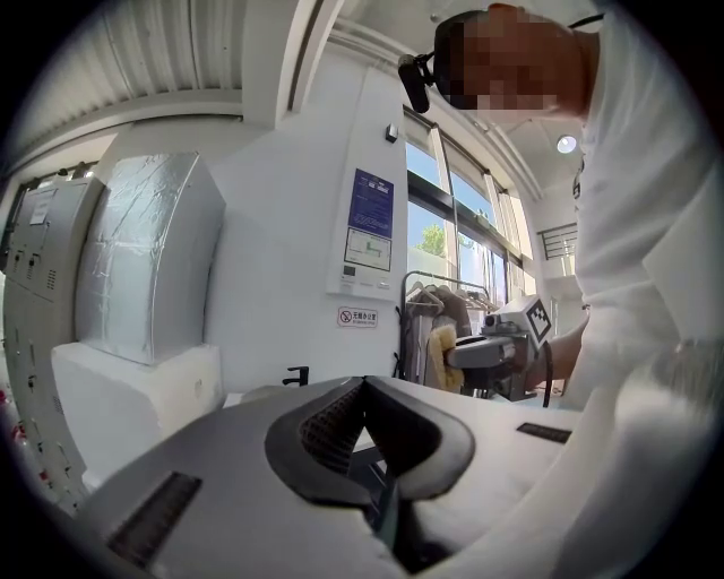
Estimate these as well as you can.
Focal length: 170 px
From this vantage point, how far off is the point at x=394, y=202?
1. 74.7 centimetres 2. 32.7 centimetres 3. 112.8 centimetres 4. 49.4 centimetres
3. 112.8 centimetres
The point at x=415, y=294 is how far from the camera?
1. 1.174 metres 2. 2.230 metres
1. 1.174 metres
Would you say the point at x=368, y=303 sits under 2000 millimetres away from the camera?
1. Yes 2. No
1. Yes
